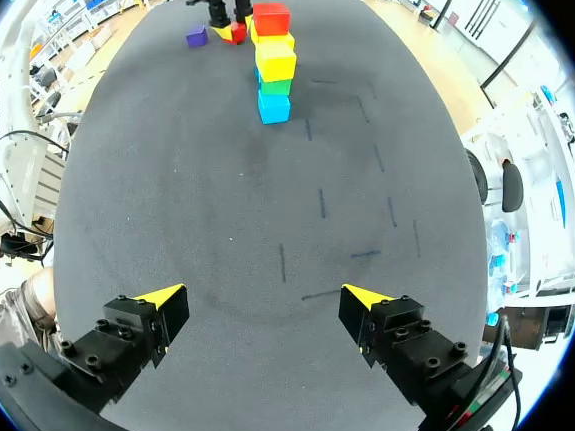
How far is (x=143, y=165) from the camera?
0.205m

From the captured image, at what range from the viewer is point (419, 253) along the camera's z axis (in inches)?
8.33

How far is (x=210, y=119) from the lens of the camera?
22.4 centimetres

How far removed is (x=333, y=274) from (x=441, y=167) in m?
0.222

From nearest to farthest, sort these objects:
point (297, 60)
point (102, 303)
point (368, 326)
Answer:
1. point (368, 326)
2. point (102, 303)
3. point (297, 60)

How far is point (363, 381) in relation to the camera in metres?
0.176

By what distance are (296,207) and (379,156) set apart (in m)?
0.122

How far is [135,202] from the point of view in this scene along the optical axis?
196 mm

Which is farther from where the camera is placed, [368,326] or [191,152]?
[191,152]

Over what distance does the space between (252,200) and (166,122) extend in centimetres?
15.8

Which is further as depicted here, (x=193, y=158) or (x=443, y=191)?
(x=443, y=191)

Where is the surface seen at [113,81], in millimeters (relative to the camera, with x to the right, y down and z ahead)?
(-321, -256, 232)

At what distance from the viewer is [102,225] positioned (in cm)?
18.6

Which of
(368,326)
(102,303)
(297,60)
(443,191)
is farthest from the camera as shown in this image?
(297,60)

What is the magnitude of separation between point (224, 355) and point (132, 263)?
0.140m

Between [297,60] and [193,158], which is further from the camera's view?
[297,60]

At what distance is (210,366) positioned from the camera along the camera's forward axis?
16.9 centimetres

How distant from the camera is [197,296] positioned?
0.183 meters

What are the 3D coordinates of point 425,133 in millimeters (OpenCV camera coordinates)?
(209, -121, 250)

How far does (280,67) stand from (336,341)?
27.0cm

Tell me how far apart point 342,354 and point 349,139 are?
24.1 centimetres

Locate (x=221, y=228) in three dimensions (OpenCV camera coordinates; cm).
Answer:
(-6.4, 1.3, 19.9)

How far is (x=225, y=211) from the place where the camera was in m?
0.203
